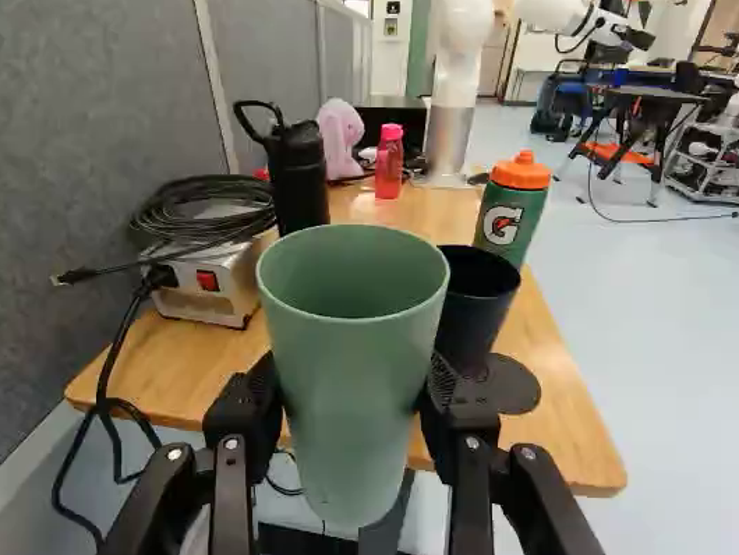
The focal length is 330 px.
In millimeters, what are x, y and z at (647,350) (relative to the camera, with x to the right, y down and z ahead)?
(1182, 313, 1446)

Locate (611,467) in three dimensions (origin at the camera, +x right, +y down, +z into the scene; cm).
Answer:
(23.2, 18.2, 31.6)

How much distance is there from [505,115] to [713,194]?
4495mm

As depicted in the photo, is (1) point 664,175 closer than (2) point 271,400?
No

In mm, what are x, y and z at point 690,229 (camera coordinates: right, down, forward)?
(2340, -347, 2530)

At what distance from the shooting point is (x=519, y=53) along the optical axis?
6.718 meters

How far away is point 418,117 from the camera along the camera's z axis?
136.1cm

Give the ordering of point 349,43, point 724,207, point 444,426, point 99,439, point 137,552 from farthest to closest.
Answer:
point 724,207, point 349,43, point 99,439, point 444,426, point 137,552

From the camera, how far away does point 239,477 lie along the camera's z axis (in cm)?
10.4

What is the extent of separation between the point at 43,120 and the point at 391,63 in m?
6.114

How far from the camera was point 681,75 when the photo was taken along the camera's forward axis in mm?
4154

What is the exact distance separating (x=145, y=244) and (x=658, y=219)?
10.961 feet

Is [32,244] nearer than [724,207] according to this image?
Yes

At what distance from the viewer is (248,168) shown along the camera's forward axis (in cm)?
85.8

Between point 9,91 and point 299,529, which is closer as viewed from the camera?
point 9,91

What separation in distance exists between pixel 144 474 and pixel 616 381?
5.264 ft

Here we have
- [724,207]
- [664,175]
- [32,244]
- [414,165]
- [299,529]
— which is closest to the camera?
[32,244]

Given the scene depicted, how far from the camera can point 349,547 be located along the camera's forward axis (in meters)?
0.772

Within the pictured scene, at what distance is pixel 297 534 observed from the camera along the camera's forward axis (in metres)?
0.791

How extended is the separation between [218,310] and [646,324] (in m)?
1.898

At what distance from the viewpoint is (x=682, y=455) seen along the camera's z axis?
3.437 feet

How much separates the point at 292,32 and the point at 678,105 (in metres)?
2.960

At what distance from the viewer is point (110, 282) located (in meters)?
0.467
